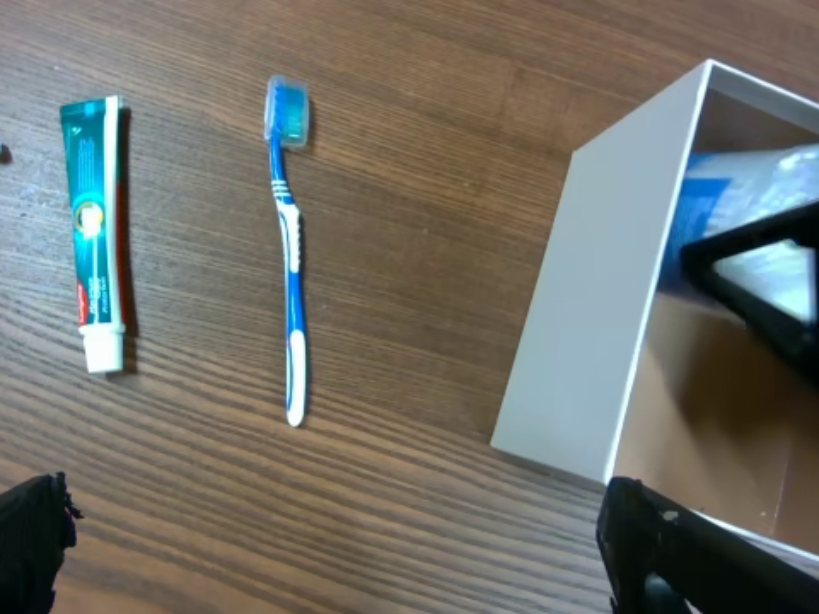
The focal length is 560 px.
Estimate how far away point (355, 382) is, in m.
0.298
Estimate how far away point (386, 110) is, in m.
0.319
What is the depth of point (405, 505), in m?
0.294
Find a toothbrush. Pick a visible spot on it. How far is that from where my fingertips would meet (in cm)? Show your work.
Where the fingertips would meet: at (329, 504), depth ≈ 9.5 cm
Toothbrush: at (290, 246), depth ≈ 29.2 cm
Forward = object depth - fingertip depth = 29.2 - 9.5 = 19.7 cm
Right of the fingertips ≈ -2.2 cm
Down from the fingertips ≈ -6.7 cm
Straight-line distance = sqrt(forward^2 + right^2 + down^2) = sqrt(19.7^2 + (-2.2)^2 + (-6.7)^2) = 20.9 cm
